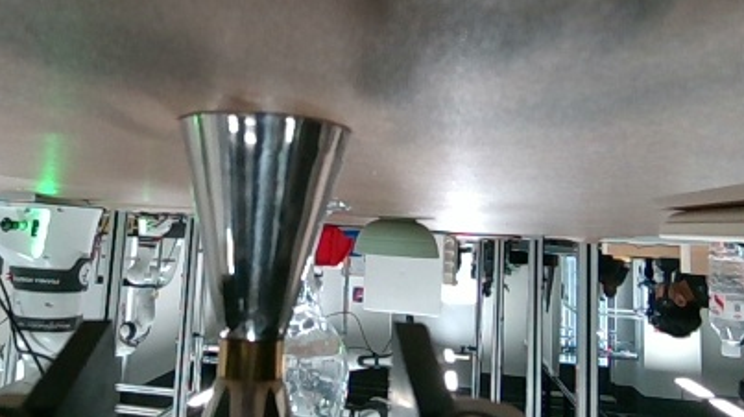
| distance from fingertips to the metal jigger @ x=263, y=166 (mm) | 52 |
